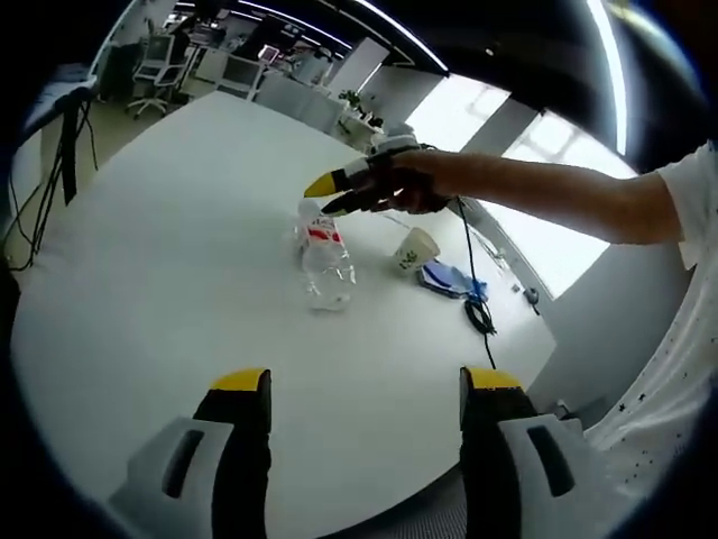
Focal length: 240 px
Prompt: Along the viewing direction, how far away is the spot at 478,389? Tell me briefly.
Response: Maybe 8 cm.

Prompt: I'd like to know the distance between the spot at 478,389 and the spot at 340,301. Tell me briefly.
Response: Around 21 cm.

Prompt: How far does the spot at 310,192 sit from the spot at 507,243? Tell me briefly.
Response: I get 262 cm.

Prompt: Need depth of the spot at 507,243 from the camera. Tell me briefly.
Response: It's roughly 232 cm from the lens.

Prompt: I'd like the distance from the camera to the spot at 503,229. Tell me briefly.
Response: Close to 240 cm.

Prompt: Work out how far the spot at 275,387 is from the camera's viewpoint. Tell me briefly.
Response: That's 18 cm.

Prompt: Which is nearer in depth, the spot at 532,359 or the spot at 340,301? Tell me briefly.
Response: The spot at 340,301 is closer to the camera.

